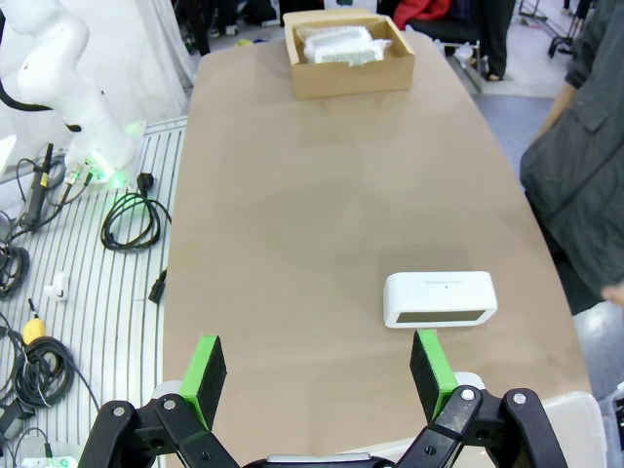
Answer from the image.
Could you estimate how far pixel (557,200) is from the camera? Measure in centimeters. Estimated at 54.1 centimeters.
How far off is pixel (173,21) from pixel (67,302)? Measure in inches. Close to 73.8 inches.
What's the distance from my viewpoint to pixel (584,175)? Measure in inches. Looks like 18.2 inches.
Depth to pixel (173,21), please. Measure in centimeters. Around 175.8 centimeters.
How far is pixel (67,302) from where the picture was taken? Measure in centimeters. I'd estimate 63.6 centimeters.
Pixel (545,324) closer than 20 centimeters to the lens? no
